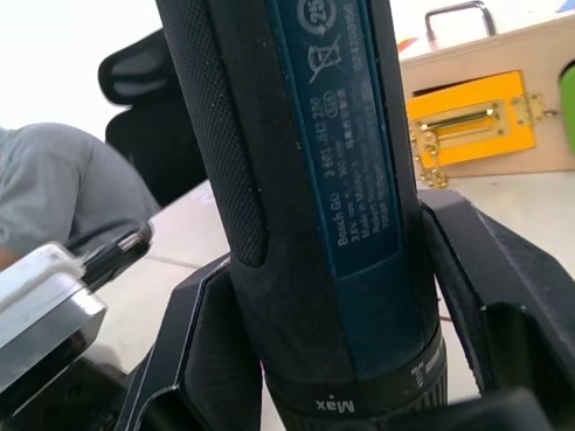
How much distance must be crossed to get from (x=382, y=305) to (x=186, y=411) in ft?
0.111

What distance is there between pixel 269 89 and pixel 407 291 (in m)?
0.040

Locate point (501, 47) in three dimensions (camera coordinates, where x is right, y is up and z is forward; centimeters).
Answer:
(16.9, 13.3, 35.5)

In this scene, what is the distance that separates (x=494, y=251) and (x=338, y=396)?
1.44 inches

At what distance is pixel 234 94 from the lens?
0.203ft

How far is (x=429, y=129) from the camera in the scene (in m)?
0.409

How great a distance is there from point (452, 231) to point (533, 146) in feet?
1.208

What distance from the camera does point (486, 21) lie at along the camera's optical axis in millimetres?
361

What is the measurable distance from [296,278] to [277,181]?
16mm

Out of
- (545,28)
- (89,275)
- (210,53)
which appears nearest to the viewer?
(210,53)

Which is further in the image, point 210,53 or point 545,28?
point 545,28

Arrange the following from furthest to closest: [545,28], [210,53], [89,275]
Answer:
[545,28]
[89,275]
[210,53]

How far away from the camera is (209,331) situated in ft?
0.235

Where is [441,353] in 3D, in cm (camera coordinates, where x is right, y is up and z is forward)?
(2.9, -2.6, 8.6)

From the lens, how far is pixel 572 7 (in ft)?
1.093

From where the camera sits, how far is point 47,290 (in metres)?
0.125

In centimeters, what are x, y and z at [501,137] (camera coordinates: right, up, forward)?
(18.4, 6.7, 38.7)

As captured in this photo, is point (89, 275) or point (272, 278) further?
point (89, 275)

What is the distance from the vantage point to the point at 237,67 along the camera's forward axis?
0.198 ft

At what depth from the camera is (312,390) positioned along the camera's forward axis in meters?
0.079

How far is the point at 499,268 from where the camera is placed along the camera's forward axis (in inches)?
2.38
